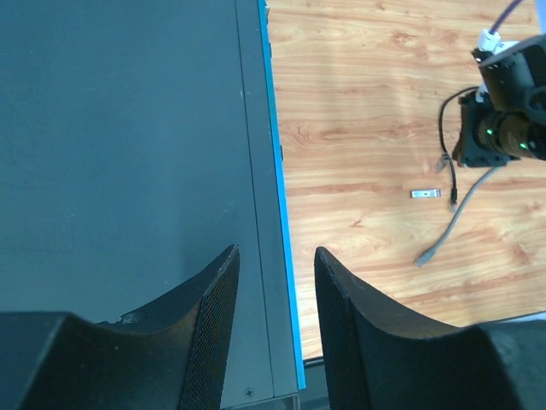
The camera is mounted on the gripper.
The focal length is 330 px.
Report the depth value at pixel column 132, row 287. Give it in inches. Round it. -> 7
Give me the range from the camera to pixel column 494, row 295. Give it in inches. Round it. -> 24
How long would a straight line from pixel column 363, row 67 to pixel column 368, row 96 be? Give it in inches. Round it. -> 2
Quick one: depth of pixel column 84, row 155? Give it in inches. Round it. -> 7
how far away is pixel column 292, row 194 from the camera in this shot
Give it in inches. Round it. -> 22
Distance, pixel column 292, row 194 to pixel column 423, row 73? Give it in inches. Round it. -> 14
